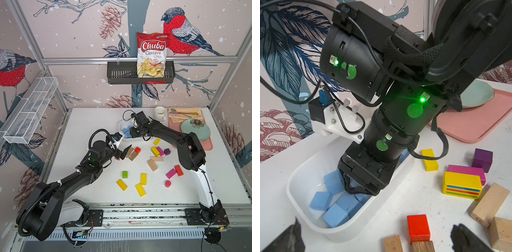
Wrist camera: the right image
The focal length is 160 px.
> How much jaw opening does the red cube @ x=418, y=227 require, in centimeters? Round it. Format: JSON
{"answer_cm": 3}
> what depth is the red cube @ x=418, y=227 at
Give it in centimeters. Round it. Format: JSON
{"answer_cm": 23}
